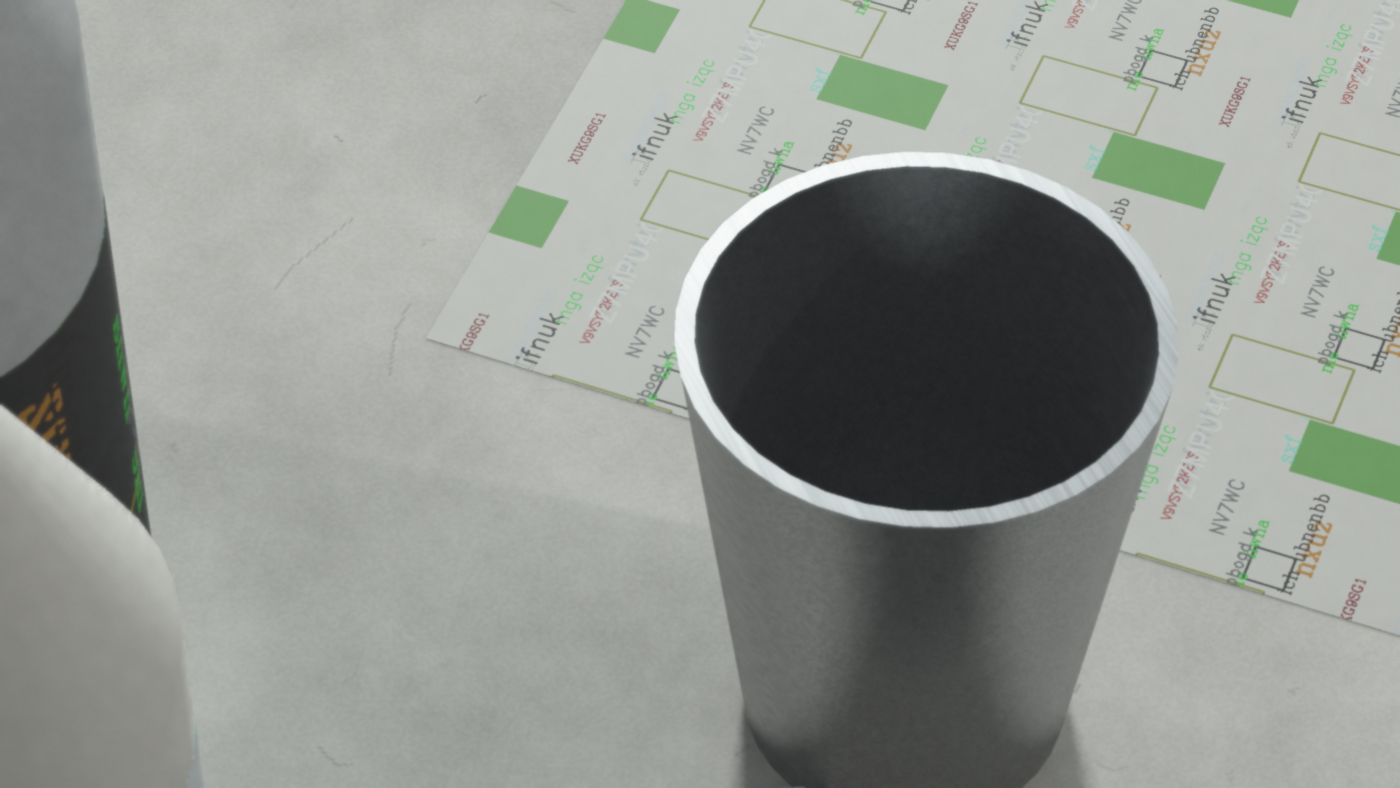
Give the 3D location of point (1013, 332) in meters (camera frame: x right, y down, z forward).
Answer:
(0.052, -0.010, 0.743)

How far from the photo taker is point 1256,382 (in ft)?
2.69

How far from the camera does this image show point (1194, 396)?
0.82 m

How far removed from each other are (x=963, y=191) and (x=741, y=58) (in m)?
0.15

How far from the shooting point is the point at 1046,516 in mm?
681

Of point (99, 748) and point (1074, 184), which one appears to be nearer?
point (99, 748)

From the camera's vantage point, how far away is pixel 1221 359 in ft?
2.70

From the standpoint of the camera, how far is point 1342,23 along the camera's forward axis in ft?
2.89

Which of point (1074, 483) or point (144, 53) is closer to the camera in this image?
point (1074, 483)

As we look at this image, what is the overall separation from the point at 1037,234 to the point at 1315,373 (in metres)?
0.11

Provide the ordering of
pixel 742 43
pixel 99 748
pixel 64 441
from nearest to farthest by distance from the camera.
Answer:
pixel 99 748 → pixel 64 441 → pixel 742 43

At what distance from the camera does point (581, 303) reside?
2.725 ft

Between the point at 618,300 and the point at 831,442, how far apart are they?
8.3cm

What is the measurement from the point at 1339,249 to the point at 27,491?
35.0 cm

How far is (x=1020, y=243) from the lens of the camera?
2.397 ft

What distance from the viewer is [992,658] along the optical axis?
712 millimetres

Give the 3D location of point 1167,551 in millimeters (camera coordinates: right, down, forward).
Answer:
(82, 28, 792)

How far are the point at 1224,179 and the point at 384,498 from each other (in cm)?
17.4

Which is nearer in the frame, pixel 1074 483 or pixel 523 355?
pixel 1074 483

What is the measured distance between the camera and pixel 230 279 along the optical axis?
835 millimetres

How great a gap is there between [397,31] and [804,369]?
0.17m

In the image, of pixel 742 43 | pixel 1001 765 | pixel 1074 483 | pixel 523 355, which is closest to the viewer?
pixel 1074 483

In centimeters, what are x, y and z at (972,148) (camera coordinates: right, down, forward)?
(5.2, -4.7, 85.7)
